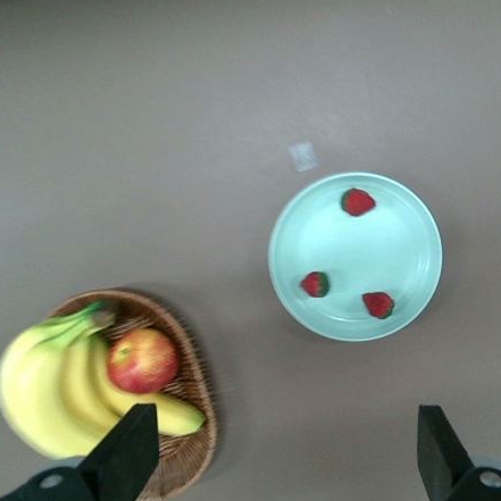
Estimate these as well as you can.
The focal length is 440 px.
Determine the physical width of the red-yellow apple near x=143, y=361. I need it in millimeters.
78mm.
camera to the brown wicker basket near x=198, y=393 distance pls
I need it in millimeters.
544mm.
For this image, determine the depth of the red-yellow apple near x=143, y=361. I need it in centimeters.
48.9cm.
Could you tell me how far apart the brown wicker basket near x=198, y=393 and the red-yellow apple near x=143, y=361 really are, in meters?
0.090m.
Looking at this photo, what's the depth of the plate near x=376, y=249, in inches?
20.6in.
